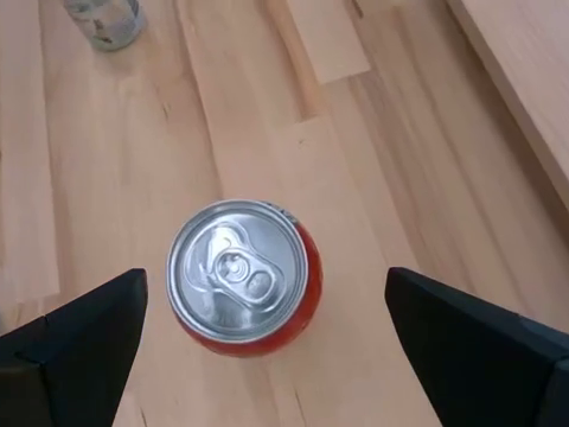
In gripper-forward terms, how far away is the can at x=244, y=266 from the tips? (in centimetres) 3.1
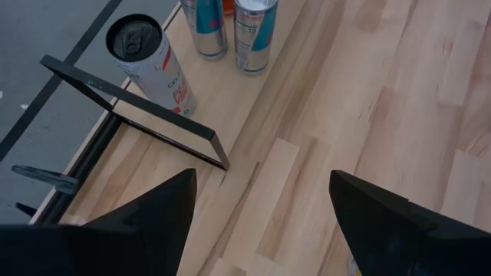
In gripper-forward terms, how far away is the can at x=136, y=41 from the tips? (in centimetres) 15.6
